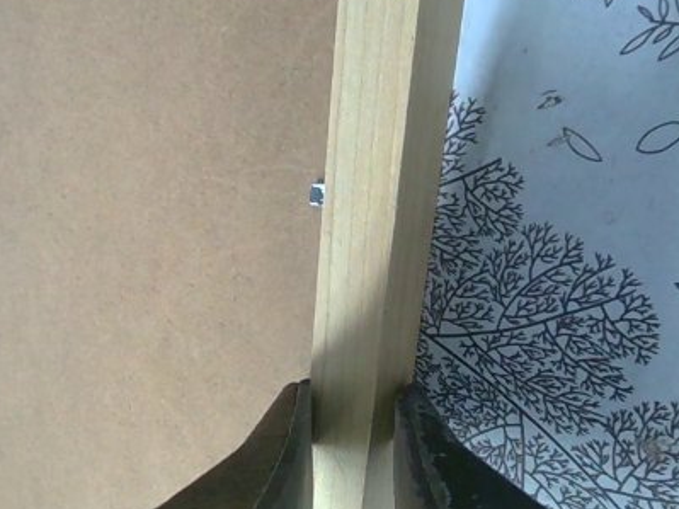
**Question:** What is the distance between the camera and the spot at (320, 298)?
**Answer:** 5.5 inches

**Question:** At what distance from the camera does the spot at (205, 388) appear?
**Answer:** 7.0 inches

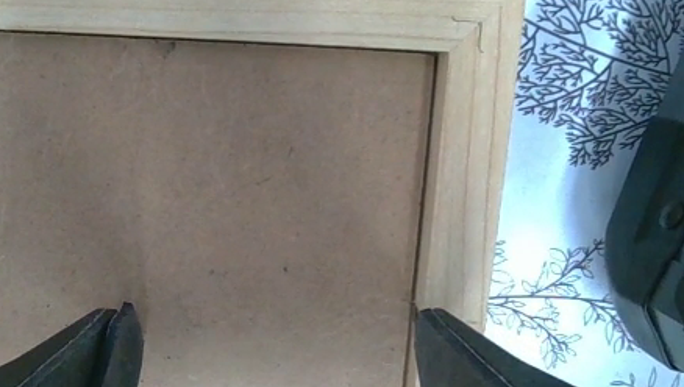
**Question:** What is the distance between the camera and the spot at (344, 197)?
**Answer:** 5.9 inches

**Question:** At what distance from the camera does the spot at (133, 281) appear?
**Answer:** 5.8 inches

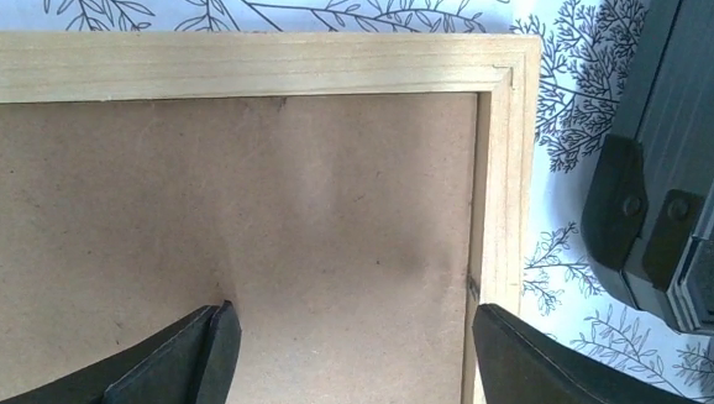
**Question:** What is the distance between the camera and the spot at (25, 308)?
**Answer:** 5.2 inches

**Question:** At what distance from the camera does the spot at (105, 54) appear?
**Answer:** 5.0 inches

